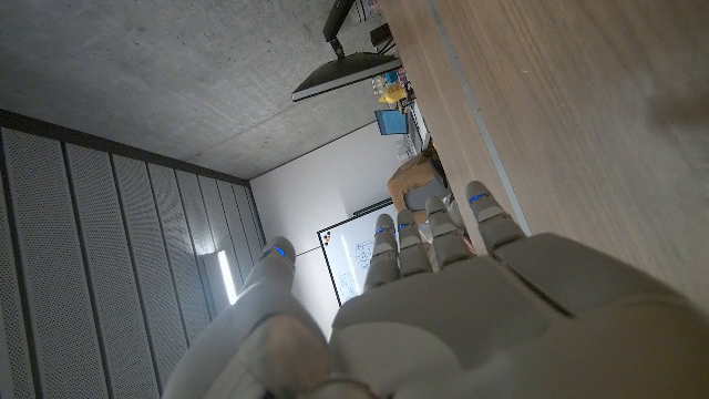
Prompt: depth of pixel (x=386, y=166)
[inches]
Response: Approximately 94.6 inches.

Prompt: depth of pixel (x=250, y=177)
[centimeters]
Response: Approximately 254.8 centimeters.

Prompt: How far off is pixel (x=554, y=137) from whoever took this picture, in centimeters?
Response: Approximately 17.9 centimeters.

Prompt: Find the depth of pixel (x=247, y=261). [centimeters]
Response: Approximately 213.1 centimeters.

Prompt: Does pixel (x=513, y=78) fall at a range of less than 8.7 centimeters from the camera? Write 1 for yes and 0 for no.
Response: 0

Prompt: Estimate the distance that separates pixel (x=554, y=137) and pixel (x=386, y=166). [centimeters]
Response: Approximately 225.7 centimeters.

